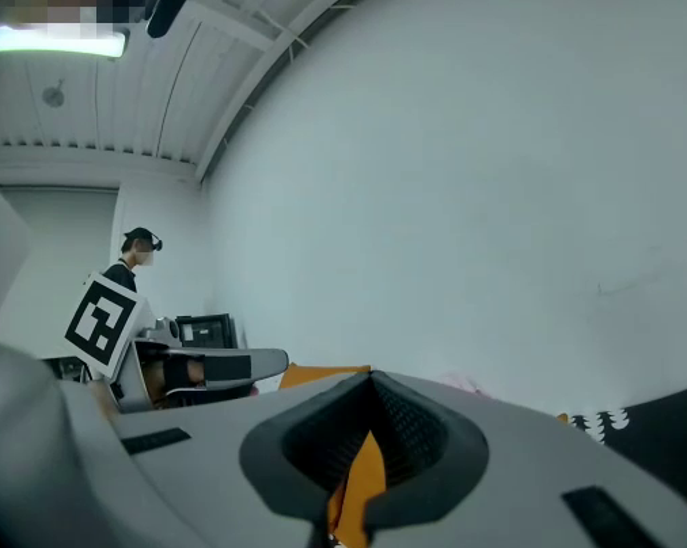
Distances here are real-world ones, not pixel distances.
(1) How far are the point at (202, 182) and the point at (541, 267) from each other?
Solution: 3093 millimeters
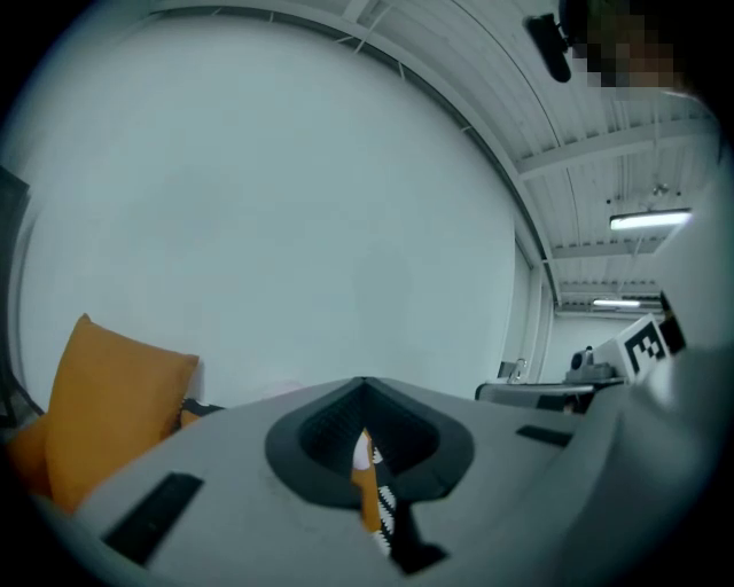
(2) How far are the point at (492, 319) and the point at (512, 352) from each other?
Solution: 1161 millimeters
